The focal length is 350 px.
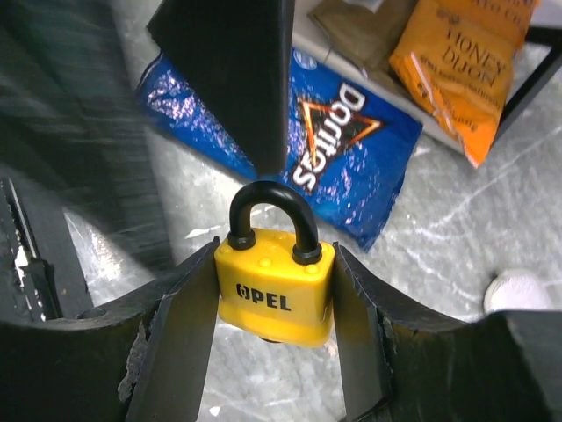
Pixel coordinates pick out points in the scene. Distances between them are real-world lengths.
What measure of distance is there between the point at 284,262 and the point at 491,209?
43.0cm

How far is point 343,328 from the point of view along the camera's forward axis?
4.13 inches

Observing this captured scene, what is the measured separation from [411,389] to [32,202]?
401mm

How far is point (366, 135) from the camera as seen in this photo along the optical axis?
0.390 m

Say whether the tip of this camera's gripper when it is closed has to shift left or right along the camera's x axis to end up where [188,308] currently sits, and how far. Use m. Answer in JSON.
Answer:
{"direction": "left", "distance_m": 0.022}

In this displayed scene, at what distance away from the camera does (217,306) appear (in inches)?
5.12

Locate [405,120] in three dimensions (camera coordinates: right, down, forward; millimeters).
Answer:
(142, -106, 415)

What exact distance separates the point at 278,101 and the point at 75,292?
0.313m

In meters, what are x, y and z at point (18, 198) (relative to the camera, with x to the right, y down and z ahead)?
(-0.270, -0.011, 0.342)

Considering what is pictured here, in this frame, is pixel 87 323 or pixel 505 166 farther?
pixel 505 166

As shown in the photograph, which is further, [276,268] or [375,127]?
[375,127]

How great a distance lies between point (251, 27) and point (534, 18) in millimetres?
624

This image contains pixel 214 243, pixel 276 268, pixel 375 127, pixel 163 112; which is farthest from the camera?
pixel 375 127

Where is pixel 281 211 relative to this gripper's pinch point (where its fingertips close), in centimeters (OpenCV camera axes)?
(-0.1, -1.6, 24.3)

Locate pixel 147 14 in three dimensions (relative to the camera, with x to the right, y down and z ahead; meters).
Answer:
(-0.165, -0.229, 0.402)

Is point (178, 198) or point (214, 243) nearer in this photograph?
point (214, 243)

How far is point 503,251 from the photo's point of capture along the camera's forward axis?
44.7cm

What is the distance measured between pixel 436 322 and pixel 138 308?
65 millimetres

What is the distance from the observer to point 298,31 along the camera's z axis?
408 mm

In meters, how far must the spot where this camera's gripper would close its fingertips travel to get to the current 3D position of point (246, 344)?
0.244

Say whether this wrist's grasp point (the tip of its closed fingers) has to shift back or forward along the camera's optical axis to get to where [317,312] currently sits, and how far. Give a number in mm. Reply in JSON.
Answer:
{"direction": "back", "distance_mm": 27}

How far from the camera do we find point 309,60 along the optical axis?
39.1cm

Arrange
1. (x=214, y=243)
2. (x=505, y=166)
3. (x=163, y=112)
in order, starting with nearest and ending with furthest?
1. (x=214, y=243)
2. (x=163, y=112)
3. (x=505, y=166)

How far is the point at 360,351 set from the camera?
80 millimetres

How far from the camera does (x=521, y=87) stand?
42.2 centimetres

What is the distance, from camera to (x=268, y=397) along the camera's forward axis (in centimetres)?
35.2

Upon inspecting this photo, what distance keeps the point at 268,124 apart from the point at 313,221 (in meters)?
0.046
